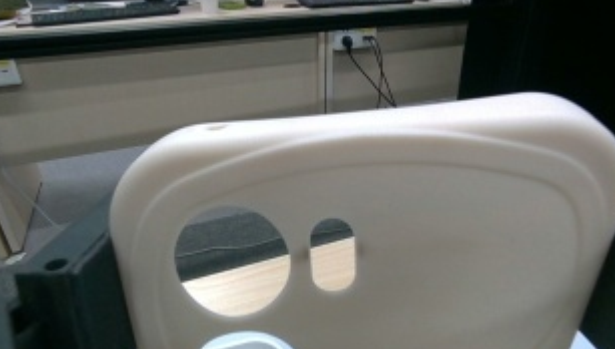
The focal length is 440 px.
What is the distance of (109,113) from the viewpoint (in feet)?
4.93

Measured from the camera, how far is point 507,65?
52.71 inches

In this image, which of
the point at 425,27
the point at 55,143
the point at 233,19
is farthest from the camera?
the point at 425,27

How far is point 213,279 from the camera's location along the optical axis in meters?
0.48

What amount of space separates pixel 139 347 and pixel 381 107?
180.2 centimetres

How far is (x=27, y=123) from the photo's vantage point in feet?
4.68

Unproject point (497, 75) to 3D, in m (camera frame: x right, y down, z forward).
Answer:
(0.600, -0.313, 1.353)

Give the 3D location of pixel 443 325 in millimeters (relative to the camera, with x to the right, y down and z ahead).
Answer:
(25, 28, 79)

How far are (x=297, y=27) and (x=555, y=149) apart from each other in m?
1.09

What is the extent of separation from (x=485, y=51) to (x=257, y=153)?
1420 mm

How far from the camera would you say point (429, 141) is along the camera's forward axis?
0.07m

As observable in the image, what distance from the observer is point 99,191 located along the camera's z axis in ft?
6.56

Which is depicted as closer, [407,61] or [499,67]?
[499,67]

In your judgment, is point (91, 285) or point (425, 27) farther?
point (425, 27)

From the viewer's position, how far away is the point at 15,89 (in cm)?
135.6

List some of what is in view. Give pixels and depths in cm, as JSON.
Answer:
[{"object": "cream phone case", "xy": [373, 259], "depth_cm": 7.4}]

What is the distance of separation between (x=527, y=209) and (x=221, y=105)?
161.9 cm

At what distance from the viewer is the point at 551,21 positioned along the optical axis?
1.23m
